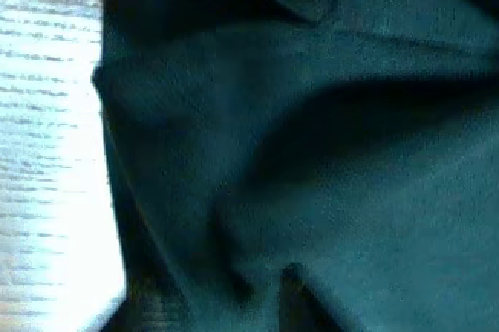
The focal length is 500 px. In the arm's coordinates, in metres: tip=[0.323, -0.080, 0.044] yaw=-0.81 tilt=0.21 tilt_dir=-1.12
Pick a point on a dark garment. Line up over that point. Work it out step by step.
Dark garment: pixel (401, 75)
Spot straight below the gripper: (178, 139)
Offset right in the image ≈ 0.065 m
Offset up in the image ≈ 0.015 m
Image right, in the arm's axes = (cos(yaw), sin(yaw)) = (cos(-0.81), sin(-0.81)) = (0.689, -0.724)
Image up, in the arm's axes = (-sin(yaw), cos(yaw)) = (0.724, 0.689)
Move = offset right · image right + offset up · image up = 0.065 · (0.689, -0.724) + 0.015 · (0.724, 0.689) = (0.056, -0.037) m
Goal = tip + move = (0.323, -0.080) + (0.056, -0.037) = (0.379, -0.117) m
Distance to move = √(0.056² + (-0.037)²) = 0.067 m
Already lined up (within 0.02 m)? 0.067 ≥ 0.02, so no
